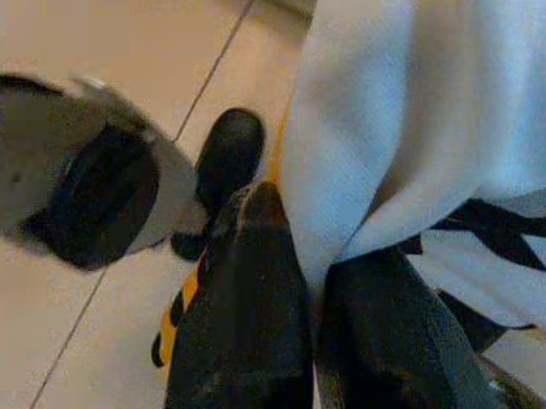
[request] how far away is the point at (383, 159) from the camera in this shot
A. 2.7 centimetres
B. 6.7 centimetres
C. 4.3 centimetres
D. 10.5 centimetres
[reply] B
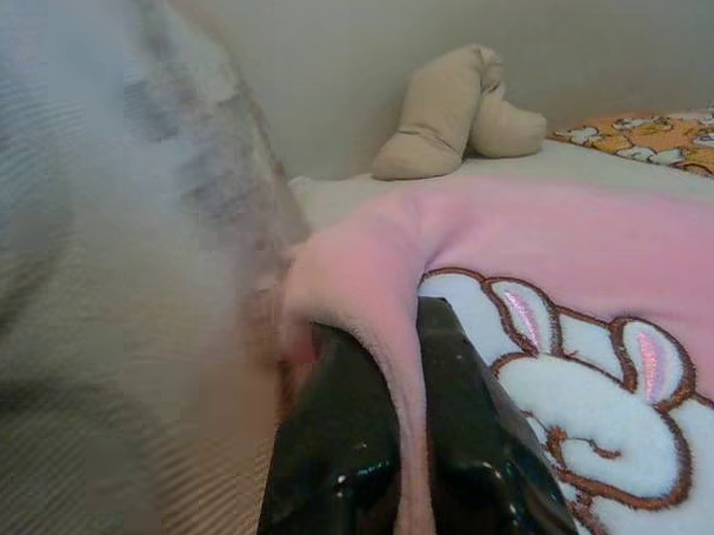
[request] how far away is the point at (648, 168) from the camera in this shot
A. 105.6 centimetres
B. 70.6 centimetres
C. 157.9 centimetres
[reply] A
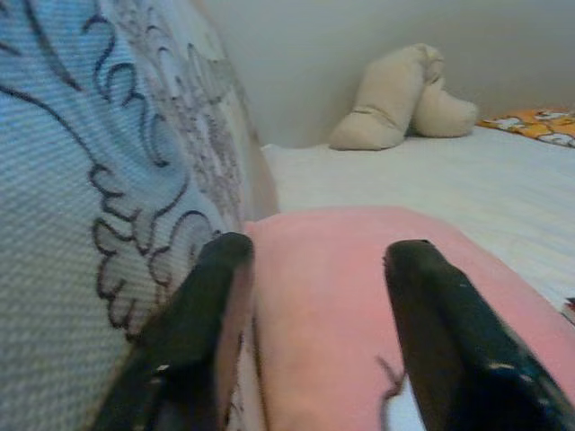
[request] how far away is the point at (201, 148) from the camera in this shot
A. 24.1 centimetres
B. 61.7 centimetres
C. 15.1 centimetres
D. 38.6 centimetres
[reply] A
